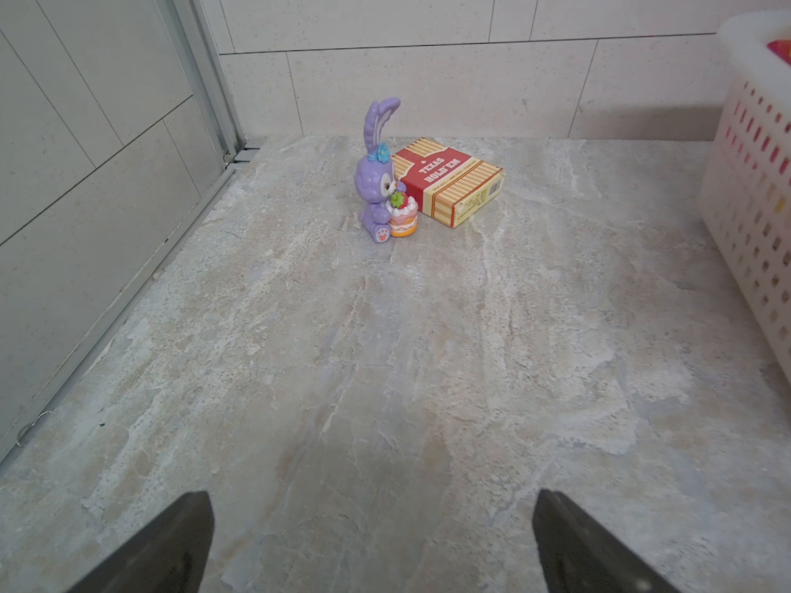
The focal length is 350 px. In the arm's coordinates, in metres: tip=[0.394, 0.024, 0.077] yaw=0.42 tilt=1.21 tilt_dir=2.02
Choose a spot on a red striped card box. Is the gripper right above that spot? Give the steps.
Red striped card box: pixel (451, 180)
Where the gripper would land: (392, 549)
Error right in the image ≈ 0.057 m
Error up in the image ≈ 0.229 m
Image right, in the arm's axes = (cos(yaw), sin(yaw)) = (cos(0.42), sin(0.42)) = (0.913, 0.408)
Image up, in the arm's axes = (-sin(yaw), cos(yaw)) = (-0.408, 0.913)
Move = error right * image right + error up * image up = 0.057 * (0.913, 0.408) + 0.229 * (-0.408, 0.913) = (-0.041, 0.232) m
Goal = tip + move = (0.394, 0.024) + (-0.041, 0.232) = (0.353, 0.256) m
Length of the move = sqrt((-0.041)^2 + 0.232^2) = 0.236 m
Lined up (within 0.02 m)? 0.236 >= 0.02, so no
